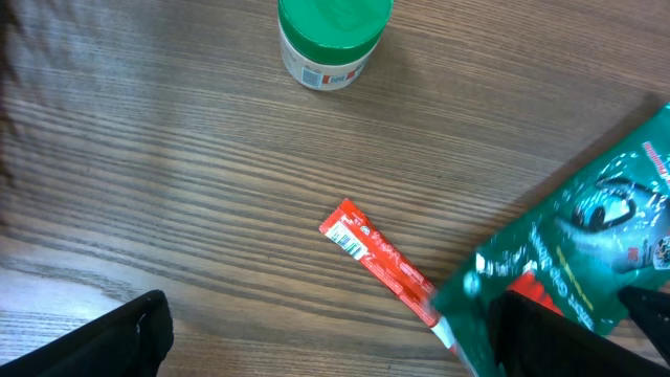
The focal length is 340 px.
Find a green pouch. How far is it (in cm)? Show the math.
Location: (584, 246)
Edges: (542, 201), (626, 312)
Size in the image = sqrt((626 - 542)^2 + (312 - 201)^2) = 139 px
Actual size: about 11.9 cm
Depth = focal length * actual size / size in the image = 340 * 11.9 / 139 = 29.1 cm
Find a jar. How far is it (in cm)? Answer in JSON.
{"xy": [331, 29], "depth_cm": 18.8}
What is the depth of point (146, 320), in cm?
8.4
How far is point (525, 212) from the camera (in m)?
0.29
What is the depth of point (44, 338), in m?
0.24
